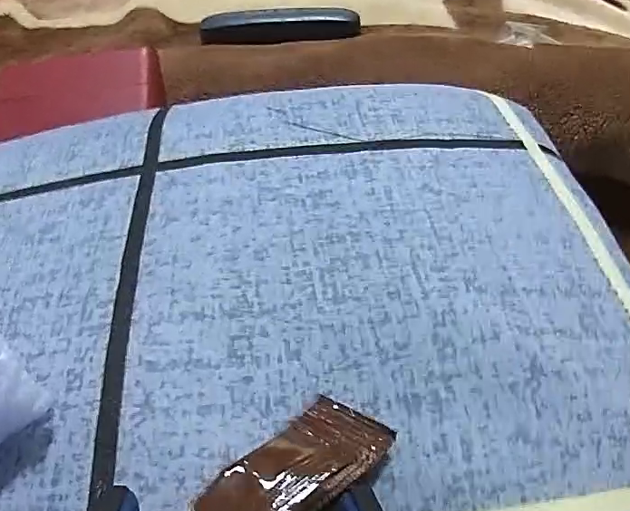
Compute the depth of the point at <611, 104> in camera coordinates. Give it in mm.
approximately 372 mm
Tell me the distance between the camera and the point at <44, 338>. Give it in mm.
approximately 156 mm
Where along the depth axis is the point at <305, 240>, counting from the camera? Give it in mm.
approximately 181 mm
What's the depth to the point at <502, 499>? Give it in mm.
approximately 114 mm
